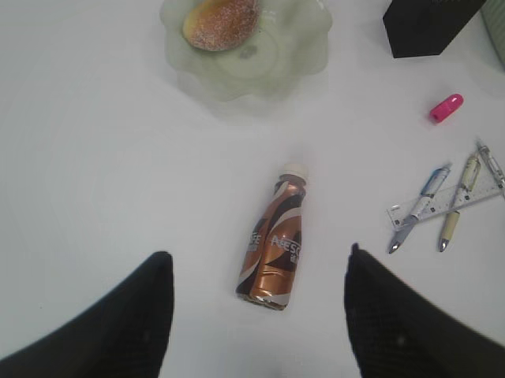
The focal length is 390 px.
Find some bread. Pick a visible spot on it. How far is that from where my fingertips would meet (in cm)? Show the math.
Where the fingertips would meet: at (260, 278), depth ≈ 12.0 cm
Bread: at (218, 25), depth ≈ 48.7 cm
Forward = object depth - fingertip depth = 48.7 - 12.0 = 36.7 cm
Right of the fingertips ≈ -4.6 cm
Down from the fingertips ≈ -22.1 cm
Straight-line distance = √(forward² + right² + down²) = √(36.7² + (-4.6)² + (-22.1)²) = 43.1 cm
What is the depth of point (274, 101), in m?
0.522
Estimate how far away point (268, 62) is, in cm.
53.7
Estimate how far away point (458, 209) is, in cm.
48.6
